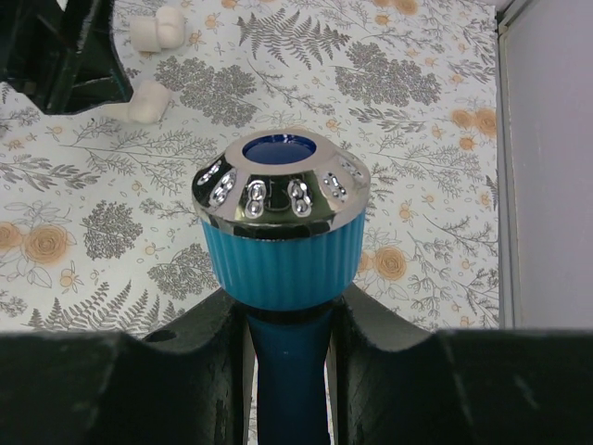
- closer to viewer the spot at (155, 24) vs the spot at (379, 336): spot at (379, 336)
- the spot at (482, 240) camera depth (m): 0.447
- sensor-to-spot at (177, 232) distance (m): 0.381
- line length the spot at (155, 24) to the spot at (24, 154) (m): 0.202
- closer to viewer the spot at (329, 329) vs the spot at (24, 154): spot at (329, 329)
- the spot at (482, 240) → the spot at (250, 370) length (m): 0.416
